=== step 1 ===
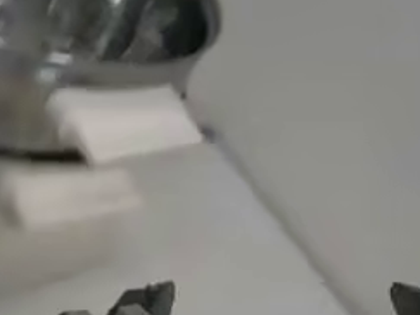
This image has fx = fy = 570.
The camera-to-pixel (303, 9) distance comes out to 64 cm.
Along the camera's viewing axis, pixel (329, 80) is 61 cm out.
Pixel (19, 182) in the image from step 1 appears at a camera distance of 36 cm.
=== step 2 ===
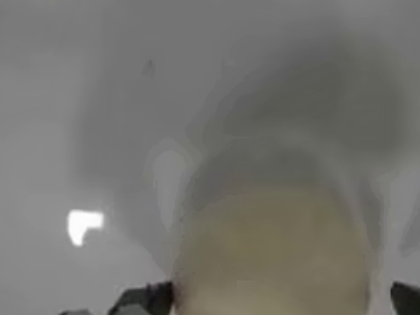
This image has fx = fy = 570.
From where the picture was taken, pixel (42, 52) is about 23 cm away.
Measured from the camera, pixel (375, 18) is 24 cm away.
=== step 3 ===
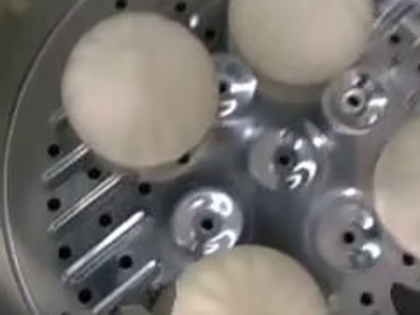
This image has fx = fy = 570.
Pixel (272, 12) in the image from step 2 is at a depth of 24 cm.
